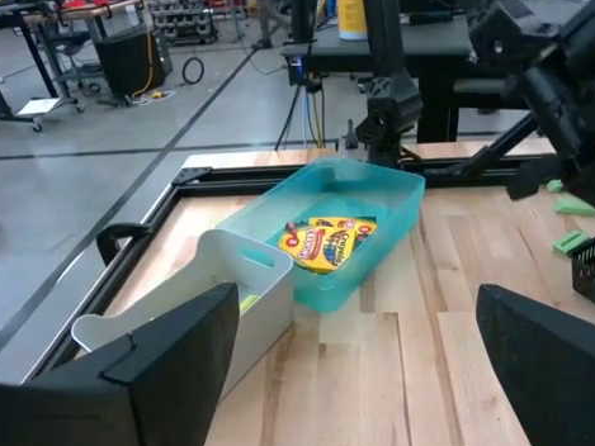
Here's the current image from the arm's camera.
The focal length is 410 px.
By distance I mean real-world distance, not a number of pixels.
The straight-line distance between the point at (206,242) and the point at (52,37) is 4233 millimetres.
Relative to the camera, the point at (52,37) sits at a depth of 3778 millimetres.
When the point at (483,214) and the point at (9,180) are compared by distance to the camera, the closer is the point at (483,214).
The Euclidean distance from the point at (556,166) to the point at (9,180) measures 3297 millimetres.
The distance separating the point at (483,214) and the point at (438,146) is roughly 238 millimetres.
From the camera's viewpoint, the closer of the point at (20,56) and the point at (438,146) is the point at (438,146).
